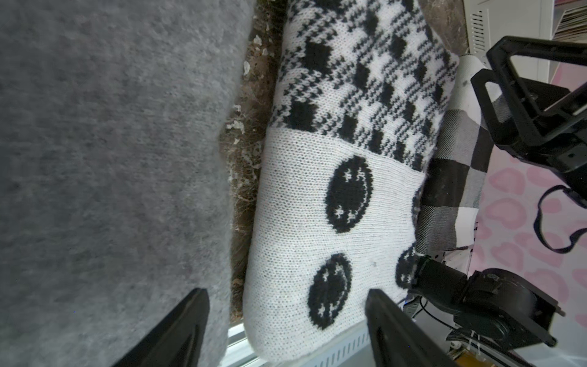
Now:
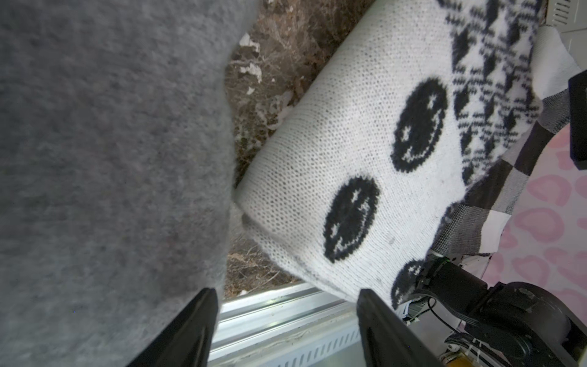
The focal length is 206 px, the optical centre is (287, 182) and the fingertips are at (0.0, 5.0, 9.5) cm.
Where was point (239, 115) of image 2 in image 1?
[229, 161]
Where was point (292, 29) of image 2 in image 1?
[264, 90]
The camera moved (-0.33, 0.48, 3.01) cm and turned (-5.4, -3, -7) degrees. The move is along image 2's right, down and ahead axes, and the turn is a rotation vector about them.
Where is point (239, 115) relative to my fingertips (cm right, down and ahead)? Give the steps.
Match in image 1: (229, 161)
Lens distortion: small, but non-square pixels can throw off triangulation
Estimated depth ≈ 13.5 cm
Right of the camera ≈ -3.1 cm
Down from the camera ≈ -4.1 cm
Offset = (right, down, depth) - fingertips = (-3.1, -4.1, 13.5) - (0.0, 5.0, 9.5) = (-3.1, -9.1, 4.0) cm
Between the fingers? no
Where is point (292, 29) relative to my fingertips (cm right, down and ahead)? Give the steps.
Match in image 1: (264, 90)
Lens distortion: small
Corrected for the turn = (264, 90) rotated by (5.4, 3, 7) degrees = (287, 64)
Disparity in y = 64 - 29 = 35 px
Pixels from centre = 64 - 182 = -118 px
Depth = (focal length * move down - pixels from centre * move ahead) / disparity = (206 * 0.48 - (-118) * 3.01) / 35 = (98.88 - (-355.18)) / 35 = 454.06 / 35 = 13.0 cm
Right of the camera ≈ 0.3 cm
Down from the camera ≈ -9.1 cm
Offset = (right, down, depth) - fingertips = (0.3, -9.1, 13.0) - (0.0, 5.0, 9.5) = (0.3, -14.1, 3.5) cm
Between the fingers? no
